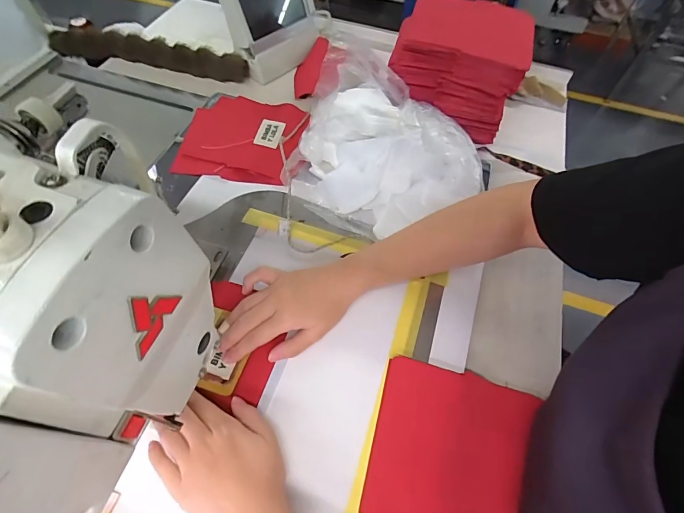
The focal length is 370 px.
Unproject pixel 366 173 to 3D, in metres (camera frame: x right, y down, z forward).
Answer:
(0.032, -0.108, 0.485)

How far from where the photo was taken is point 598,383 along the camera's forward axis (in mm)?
282

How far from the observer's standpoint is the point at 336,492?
12.93 inches

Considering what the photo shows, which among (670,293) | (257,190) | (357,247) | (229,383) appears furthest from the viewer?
(257,190)

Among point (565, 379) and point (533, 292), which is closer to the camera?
point (565, 379)

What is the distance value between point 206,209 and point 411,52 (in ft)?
1.163

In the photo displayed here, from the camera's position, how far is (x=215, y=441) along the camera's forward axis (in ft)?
1.035

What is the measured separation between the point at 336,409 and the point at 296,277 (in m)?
0.137

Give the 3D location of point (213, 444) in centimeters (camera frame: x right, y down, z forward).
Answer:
(-10.9, 15.9, 31.4)

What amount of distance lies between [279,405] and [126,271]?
24.0cm

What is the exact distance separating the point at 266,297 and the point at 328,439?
0.489ft

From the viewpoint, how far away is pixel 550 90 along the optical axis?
26.80 inches

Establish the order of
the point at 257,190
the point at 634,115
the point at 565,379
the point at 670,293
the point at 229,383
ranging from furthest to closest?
the point at 634,115, the point at 257,190, the point at 229,383, the point at 565,379, the point at 670,293

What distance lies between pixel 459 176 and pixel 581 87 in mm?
2447

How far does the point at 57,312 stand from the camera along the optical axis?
14.4 centimetres

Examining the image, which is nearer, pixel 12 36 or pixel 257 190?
pixel 257 190

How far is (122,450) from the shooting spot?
21.9cm

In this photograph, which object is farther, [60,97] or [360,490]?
[60,97]

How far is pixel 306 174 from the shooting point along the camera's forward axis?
0.503 meters

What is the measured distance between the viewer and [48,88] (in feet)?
2.020

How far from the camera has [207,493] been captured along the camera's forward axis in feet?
0.960

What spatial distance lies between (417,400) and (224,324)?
212mm

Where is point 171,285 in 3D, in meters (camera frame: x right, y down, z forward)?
(-0.094, 0.016, 0.204)
